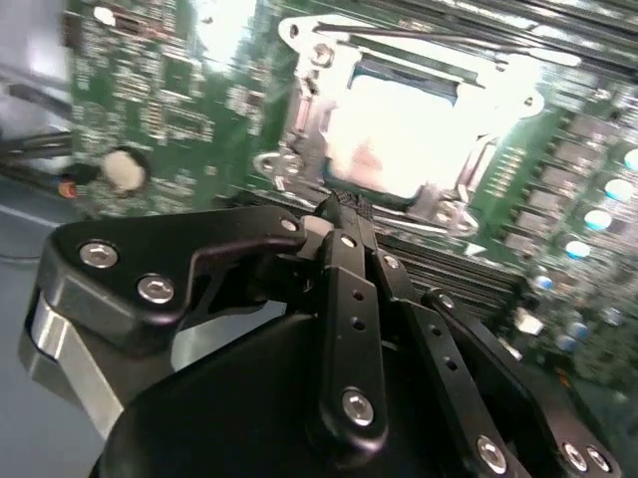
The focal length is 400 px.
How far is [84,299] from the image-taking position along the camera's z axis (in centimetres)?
6.5

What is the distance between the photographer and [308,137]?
164 millimetres

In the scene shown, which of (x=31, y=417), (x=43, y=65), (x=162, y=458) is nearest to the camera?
(x=162, y=458)

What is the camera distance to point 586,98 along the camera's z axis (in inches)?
5.75

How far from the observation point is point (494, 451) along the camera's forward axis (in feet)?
0.216

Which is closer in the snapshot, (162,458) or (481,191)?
(162,458)

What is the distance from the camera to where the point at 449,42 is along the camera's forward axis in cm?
14.4

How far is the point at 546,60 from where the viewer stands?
0.142 m

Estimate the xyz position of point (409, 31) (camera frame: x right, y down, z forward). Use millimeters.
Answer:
(34, -76, 144)

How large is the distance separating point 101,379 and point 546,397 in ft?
0.309

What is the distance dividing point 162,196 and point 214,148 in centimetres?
4.0

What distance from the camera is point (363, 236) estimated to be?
13.3 centimetres

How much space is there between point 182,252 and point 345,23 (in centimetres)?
11.2

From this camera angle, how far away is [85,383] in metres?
0.066

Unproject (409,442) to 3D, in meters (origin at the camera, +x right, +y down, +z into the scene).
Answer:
(0.016, 0.036, 0.069)

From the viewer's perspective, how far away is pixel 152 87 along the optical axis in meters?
0.172

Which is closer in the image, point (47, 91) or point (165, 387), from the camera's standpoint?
point (165, 387)

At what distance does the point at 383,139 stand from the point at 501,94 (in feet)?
0.154

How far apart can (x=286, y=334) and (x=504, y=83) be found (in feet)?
0.417

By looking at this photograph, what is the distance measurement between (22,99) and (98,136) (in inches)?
2.15

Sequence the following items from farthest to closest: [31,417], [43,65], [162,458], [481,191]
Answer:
1. [43,65]
2. [481,191]
3. [31,417]
4. [162,458]

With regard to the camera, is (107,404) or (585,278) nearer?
(107,404)

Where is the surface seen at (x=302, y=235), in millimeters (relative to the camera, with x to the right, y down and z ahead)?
(-4, 0, 110)
